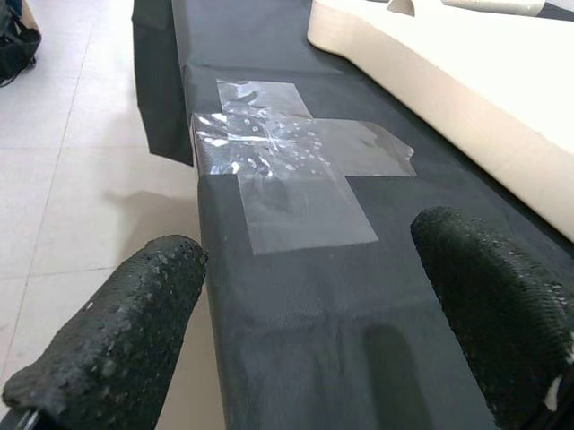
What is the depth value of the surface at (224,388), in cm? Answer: 11.8 cm
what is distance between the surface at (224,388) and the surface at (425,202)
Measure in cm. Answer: 14.8 cm
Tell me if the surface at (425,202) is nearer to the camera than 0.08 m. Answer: Nope
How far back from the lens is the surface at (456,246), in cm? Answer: 8.4 cm
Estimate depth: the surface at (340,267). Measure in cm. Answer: 15.9 cm
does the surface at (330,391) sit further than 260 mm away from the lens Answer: Nope
